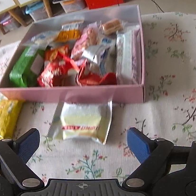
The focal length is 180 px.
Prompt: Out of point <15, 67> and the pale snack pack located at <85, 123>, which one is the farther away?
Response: point <15, 67>

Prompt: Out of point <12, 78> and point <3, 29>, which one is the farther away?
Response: point <3, 29>

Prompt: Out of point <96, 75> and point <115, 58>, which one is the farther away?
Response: point <115, 58>

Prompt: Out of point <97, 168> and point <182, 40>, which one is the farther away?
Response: point <182, 40>

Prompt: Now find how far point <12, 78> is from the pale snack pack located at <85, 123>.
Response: 163 millimeters

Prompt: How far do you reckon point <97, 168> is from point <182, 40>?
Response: 264 millimeters

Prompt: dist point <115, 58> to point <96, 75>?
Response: 63 millimeters

